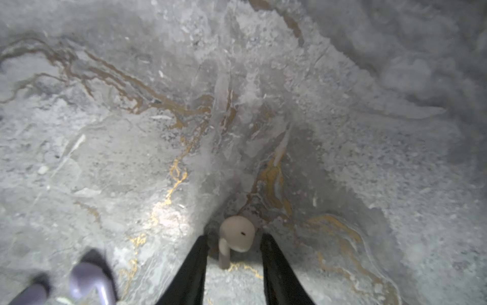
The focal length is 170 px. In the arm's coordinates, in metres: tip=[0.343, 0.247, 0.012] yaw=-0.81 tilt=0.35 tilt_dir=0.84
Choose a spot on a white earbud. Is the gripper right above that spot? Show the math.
White earbud: pixel (237, 233)
Spot straight below the gripper: (232, 245)
Gap right in the image ≈ 0.003 m
Gap up in the image ≈ 0.010 m
Image right, in the arm's axes = (cos(yaw), sin(yaw)) = (cos(-0.81), sin(-0.81)) = (0.689, -0.724)
Image up, in the arm's axes = (-sin(yaw), cos(yaw)) = (0.724, 0.689)
Move = gap right * image right + gap up * image up = 0.003 * (0.689, -0.724) + 0.010 * (0.724, 0.689) = (0.009, 0.005) m
New position = tip + move = (0.343, 0.247) + (0.009, 0.005) = (0.352, 0.252) m
Length of the move = sqrt(0.009^2 + 0.005^2) = 0.010 m
Lined up (within 0.02 m)? 0.010 < 0.02, so yes
